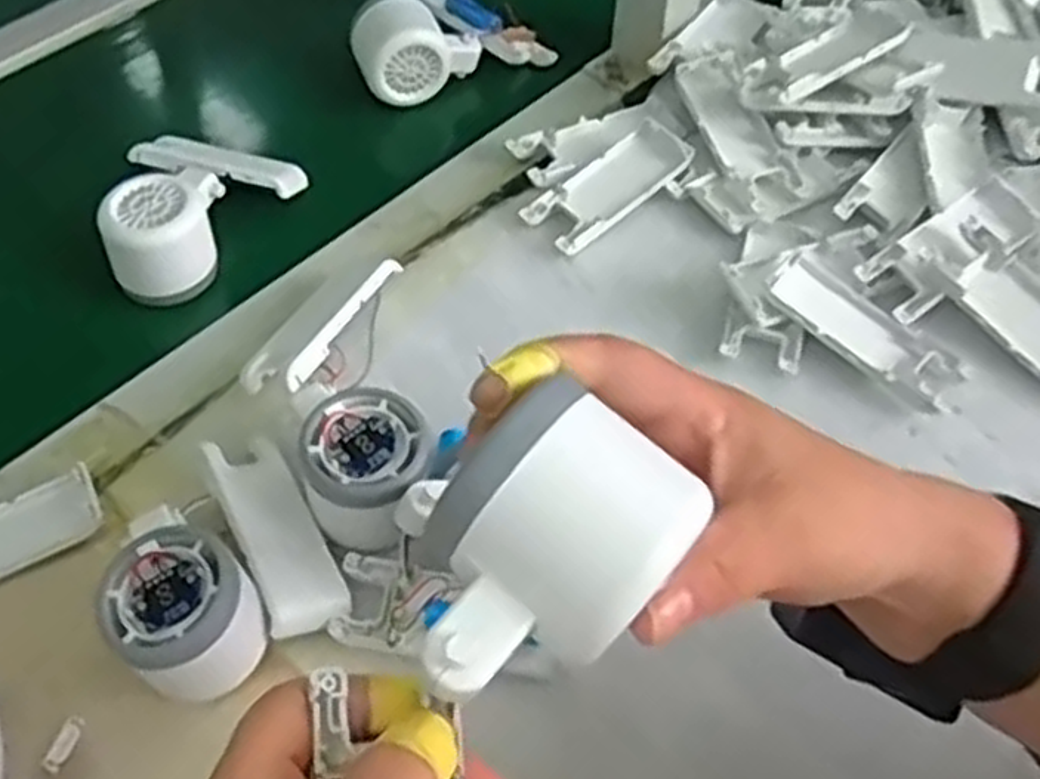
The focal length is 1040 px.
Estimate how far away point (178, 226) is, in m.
0.590
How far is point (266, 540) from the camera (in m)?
0.473
